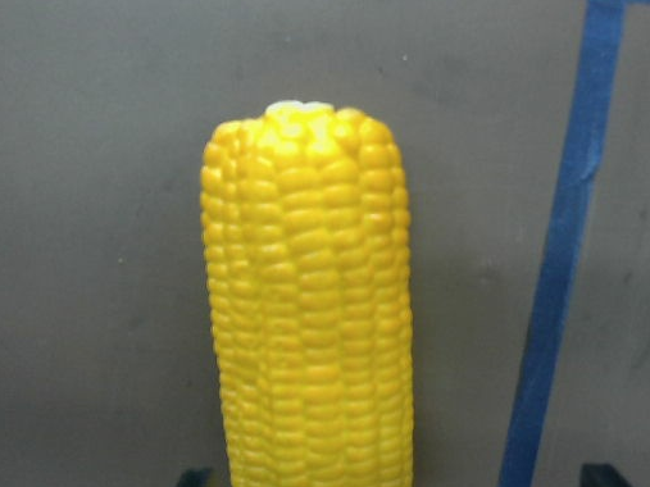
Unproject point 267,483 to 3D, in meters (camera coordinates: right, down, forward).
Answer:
(-0.014, 0.057, 0.140)

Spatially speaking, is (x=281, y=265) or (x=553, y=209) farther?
(x=553, y=209)

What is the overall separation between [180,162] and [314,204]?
0.07 m

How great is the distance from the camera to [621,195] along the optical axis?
16.3cm

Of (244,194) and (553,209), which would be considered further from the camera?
(553,209)

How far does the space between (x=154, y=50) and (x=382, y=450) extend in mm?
126

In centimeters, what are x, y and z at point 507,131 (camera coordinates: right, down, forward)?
(5.1, -3.1, 16.5)

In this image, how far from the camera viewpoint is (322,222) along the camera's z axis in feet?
0.42

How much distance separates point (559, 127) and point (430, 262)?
5.2 centimetres

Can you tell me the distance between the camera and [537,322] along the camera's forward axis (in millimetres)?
170

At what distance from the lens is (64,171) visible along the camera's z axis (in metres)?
0.18

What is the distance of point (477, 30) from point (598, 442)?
12.5 centimetres

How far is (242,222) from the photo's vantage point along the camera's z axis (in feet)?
0.43

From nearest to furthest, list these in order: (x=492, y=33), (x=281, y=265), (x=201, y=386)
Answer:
1. (x=281, y=265)
2. (x=492, y=33)
3. (x=201, y=386)

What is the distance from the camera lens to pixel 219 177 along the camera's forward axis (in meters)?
0.14

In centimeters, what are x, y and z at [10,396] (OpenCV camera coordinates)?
(-10.0, 4.9, 19.2)

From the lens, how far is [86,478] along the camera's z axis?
0.19 m

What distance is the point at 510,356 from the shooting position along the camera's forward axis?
0.17 meters

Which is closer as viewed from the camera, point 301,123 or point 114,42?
point 301,123

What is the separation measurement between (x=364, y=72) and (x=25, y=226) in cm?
11.2

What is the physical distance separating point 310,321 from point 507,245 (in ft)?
0.23

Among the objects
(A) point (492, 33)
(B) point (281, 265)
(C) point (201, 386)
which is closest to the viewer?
(B) point (281, 265)

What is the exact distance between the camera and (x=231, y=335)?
5.53 inches
